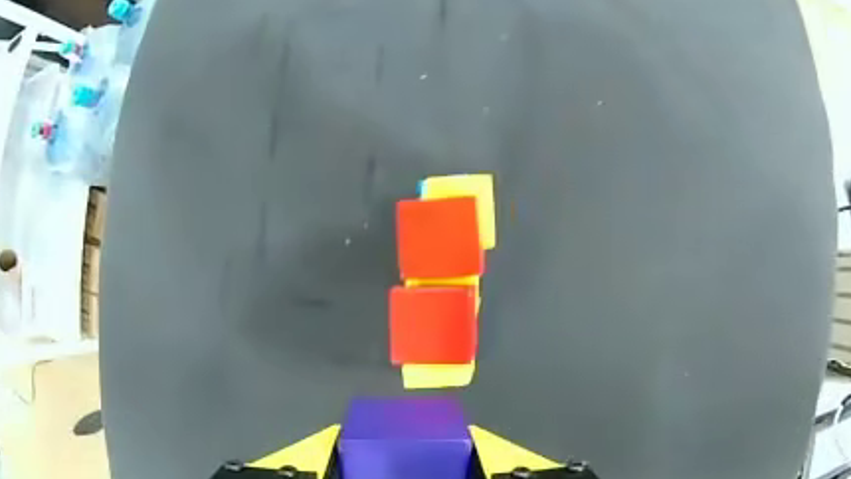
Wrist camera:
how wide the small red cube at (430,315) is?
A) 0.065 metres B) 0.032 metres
B
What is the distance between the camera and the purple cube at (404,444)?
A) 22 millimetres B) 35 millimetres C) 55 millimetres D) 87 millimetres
D
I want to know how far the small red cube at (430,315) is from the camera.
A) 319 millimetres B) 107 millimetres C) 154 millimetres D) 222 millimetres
C
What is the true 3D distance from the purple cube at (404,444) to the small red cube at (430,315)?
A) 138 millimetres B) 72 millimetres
B
